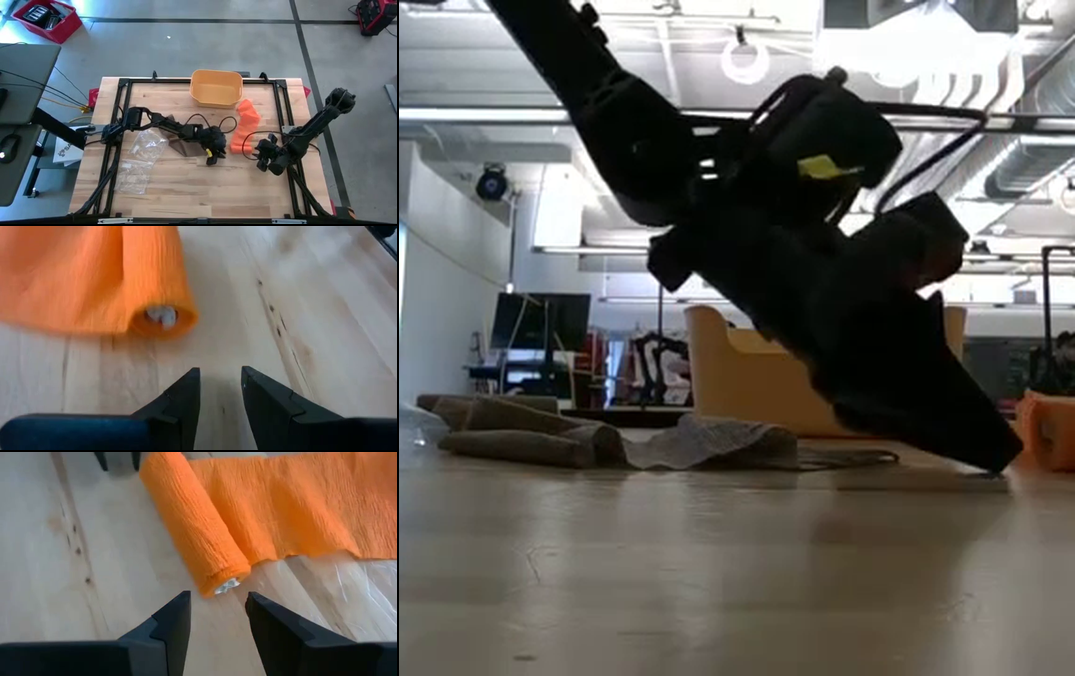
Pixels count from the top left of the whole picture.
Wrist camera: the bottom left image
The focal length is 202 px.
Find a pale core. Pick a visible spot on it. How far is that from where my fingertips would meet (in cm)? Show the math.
Where the fingertips would meet: at (221, 599), depth: about 10.9 cm
Pale core: at (227, 585), depth: about 12.9 cm
Forward = object depth - fingertip depth = 12.9 - 10.9 = 2.0 cm
Right of the fingertips: about 0.6 cm
Down from the fingertips: about -0.5 cm
Straight-line distance = sqrt(forward^2 + right^2 + down^2) = sqrt(2.0^2 + 0.6^2 + (-0.5)^2) = 2.1 cm
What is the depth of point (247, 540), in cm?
14.3
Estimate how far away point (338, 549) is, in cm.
14.1
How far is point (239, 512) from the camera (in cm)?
14.9
